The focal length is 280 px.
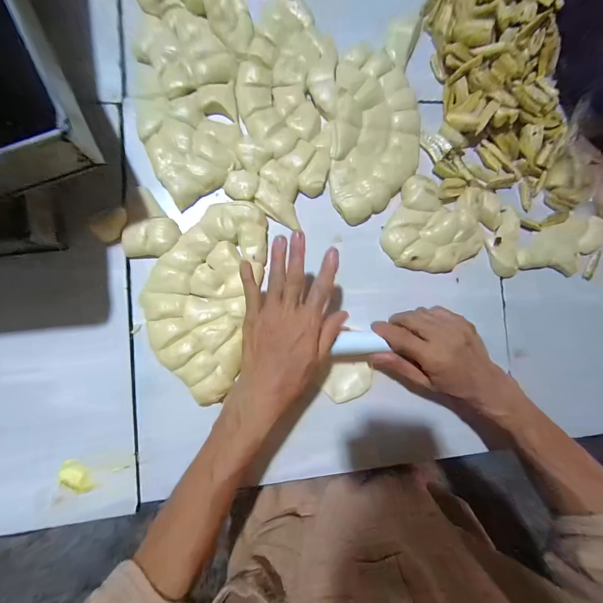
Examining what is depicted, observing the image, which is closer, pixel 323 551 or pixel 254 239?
pixel 323 551

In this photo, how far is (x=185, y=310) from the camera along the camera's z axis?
33.4 centimetres

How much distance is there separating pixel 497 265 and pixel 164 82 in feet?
1.649

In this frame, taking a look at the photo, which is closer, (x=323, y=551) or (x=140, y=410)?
(x=323, y=551)

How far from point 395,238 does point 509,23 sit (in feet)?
1.030

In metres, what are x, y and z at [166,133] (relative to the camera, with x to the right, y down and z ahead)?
(-0.165, -0.205, 0.344)

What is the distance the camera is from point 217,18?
35.3 cm

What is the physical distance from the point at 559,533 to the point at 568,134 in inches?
18.90

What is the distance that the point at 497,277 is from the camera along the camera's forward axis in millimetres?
400

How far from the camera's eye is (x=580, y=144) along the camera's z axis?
385 millimetres

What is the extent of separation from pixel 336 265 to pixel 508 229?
0.931ft

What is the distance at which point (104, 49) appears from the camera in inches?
14.04

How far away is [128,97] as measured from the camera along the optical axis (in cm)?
35.3

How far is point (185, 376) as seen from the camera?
0.327 m

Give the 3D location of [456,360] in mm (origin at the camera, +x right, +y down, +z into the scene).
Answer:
(160, 61, 290)

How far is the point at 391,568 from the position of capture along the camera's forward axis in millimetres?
231

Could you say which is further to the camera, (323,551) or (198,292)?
(198,292)

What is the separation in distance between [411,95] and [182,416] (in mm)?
530

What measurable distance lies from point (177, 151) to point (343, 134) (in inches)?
8.22

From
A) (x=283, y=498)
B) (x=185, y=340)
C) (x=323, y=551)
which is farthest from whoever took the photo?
(x=283, y=498)

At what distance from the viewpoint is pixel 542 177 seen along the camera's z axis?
0.405 m

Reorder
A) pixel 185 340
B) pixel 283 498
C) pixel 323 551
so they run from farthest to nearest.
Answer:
1. pixel 283 498
2. pixel 185 340
3. pixel 323 551

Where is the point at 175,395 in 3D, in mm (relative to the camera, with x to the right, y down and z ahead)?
(-165, 122, 367)
